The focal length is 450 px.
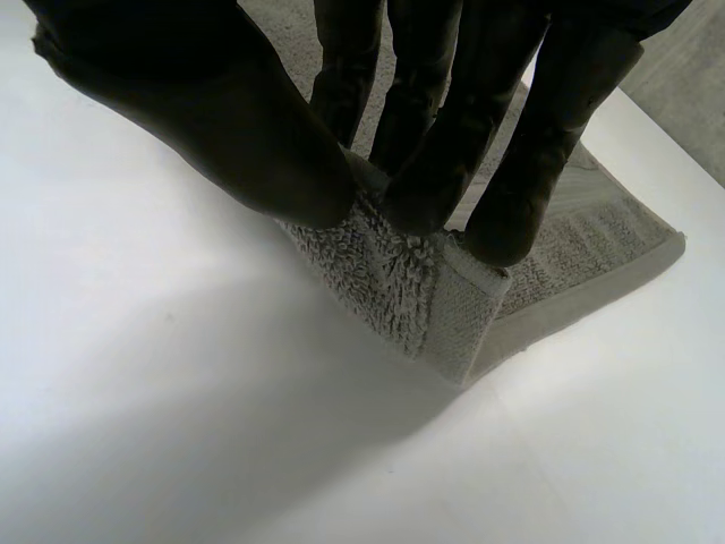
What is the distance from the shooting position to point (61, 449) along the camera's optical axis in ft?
0.422

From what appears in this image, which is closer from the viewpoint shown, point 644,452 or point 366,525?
point 366,525

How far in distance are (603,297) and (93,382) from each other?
28.3cm

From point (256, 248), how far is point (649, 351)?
246 mm

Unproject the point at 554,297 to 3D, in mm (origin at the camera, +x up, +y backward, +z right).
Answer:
(-17, -265, 117)

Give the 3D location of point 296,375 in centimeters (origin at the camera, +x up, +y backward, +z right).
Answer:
(-4.0, -16.8, -2.3)

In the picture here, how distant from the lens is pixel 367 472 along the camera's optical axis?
0.523ft

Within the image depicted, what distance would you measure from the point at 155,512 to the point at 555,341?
20.5 centimetres

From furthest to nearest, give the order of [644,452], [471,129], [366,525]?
[644,452] > [366,525] > [471,129]

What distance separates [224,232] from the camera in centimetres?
18.9

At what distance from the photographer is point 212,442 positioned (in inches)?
5.68

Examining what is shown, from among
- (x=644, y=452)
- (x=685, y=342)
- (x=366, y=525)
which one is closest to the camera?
(x=366, y=525)

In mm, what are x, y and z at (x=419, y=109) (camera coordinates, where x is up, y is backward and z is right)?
(52, -147, 20)

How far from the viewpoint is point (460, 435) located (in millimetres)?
184

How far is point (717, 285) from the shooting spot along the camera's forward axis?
37.3cm

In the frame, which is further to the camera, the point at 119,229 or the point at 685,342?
the point at 685,342

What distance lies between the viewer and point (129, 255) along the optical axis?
16.8cm

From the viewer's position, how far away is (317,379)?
0.562ft

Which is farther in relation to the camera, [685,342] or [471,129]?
[685,342]

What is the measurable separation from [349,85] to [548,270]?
0.188 m

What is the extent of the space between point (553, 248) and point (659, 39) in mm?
492

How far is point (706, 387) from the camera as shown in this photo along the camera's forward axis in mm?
277

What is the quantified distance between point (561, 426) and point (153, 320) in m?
0.185
